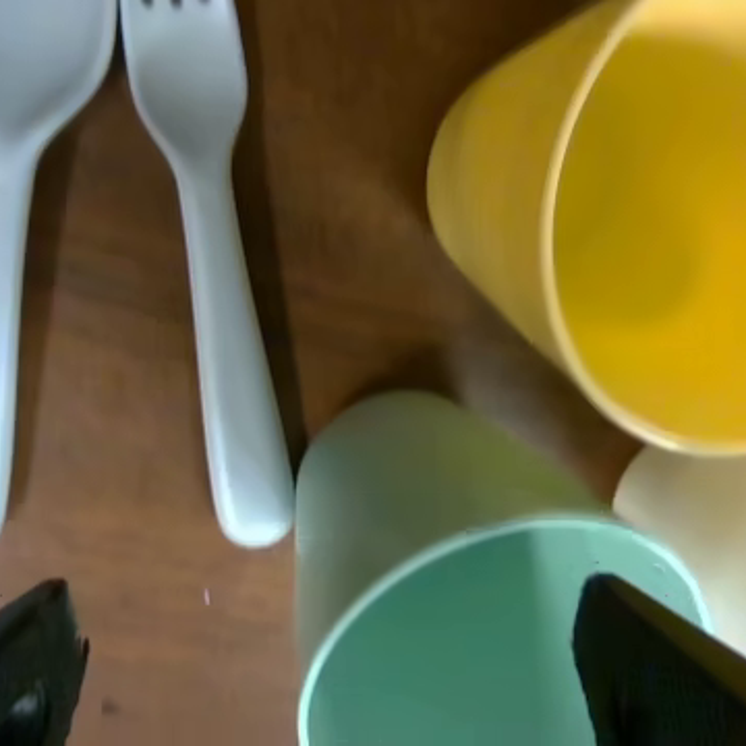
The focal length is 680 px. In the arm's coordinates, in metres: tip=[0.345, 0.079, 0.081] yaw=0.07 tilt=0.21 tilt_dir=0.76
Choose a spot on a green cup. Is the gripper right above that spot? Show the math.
Green cup: pixel (454, 539)
Where the gripper would land: (278, 395)
Error right in the image ~ 0.020 m
Error up in the image ~ 0.005 m, ignoring height (the point only appears below the landing spot because of the viewpoint)
Image right, in the arm's axes = (cos(yaw), sin(yaw)) = (cos(0.07), sin(0.07)) = (0.998, 0.070)
Image up, in the arm's axes = (-sin(yaw), cos(yaw)) = (-0.070, 0.998)
Move = error right * image right + error up * image up = 0.020 * (0.998, 0.070) + 0.005 * (-0.070, 0.998) = (0.020, 0.006) m
New position = tip + move = (0.345, 0.079) + (0.020, 0.006) = (0.365, 0.085) m
Length of the move = sqrt(0.020**2 + 0.006**2) = 0.021 m
Lined up (within 0.02 m)? 0.021 >= 0.02, so no
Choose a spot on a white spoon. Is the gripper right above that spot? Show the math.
White spoon: pixel (27, 44)
Where the gripper would land: (278, 395)
Error right in the image ~ -0.050 m
Error up in the image ~ 0.083 m
Image right, in the arm's axes = (cos(yaw), sin(yaw)) = (cos(0.07), sin(0.07)) = (0.998, 0.070)
Image up, in the arm's axes = (-sin(yaw), cos(yaw)) = (-0.070, 0.998)
Move = error right * image right + error up * image up = -0.050 * (0.998, 0.070) + 0.083 * (-0.070, 0.998) = (-0.056, 0.079) m
New position = tip + move = (0.345, 0.079) + (-0.056, 0.079) = (0.289, 0.158) m
Length of the move = sqrt((-0.056)**2 + 0.079**2) = 0.097 m
Lined up (within 0.02 m)? 0.097 >= 0.02, so no
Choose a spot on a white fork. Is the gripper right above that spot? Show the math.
White fork: pixel (179, 34)
Where the gripper would land: (278, 395)
Error right in the image ~ -0.020 m
Error up in the image ~ 0.086 m
Image right, in the arm's axes = (cos(yaw), sin(yaw)) = (cos(0.07), sin(0.07)) = (0.998, 0.070)
Image up, in the arm's axes = (-sin(yaw), cos(yaw)) = (-0.070, 0.998)
Move = error right * image right + error up * image up = -0.020 * (0.998, 0.070) + 0.086 * (-0.070, 0.998) = (-0.026, 0.084) m
New position = tip + move = (0.345, 0.079) + (-0.026, 0.084) = (0.319, 0.163) m
Length of the move = sqrt((-0.026)**2 + 0.084**2) = 0.088 m
Lined up (within 0.02 m)? 0.088 >= 0.02, so no
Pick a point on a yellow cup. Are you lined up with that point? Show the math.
Yellow cup: pixel (713, 179)
Where the gripper would land: (278, 395)
Error right in the image ~ 0.088 m
Error up in the image ~ 0.057 m
Image right, in the arm's axes = (cos(yaw), sin(yaw)) = (cos(0.07), sin(0.07)) = (0.998, 0.070)
Image up, in the arm's axes = (-sin(yaw), cos(yaw)) = (-0.070, 0.998)
Move = error right * image right + error up * image up = 0.088 * (0.998, 0.070) + 0.057 * (-0.070, 0.998) = (0.084, 0.063) m
New position = tip + move = (0.345, 0.079) + (0.084, 0.063) = (0.429, 0.142) m
Length of the move = sqrt(0.084**2 + 0.063**2) = 0.105 m
Lined up (within 0.02 m)? 0.105 >= 0.02, so no
